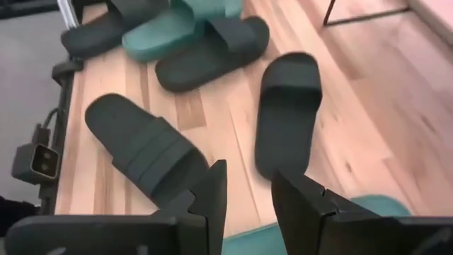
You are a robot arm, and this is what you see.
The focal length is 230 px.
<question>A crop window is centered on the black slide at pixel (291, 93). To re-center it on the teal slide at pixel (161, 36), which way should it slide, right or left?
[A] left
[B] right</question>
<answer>[A] left</answer>
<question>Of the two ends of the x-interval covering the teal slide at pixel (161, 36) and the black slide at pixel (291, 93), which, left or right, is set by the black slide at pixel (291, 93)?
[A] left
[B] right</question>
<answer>[B] right</answer>
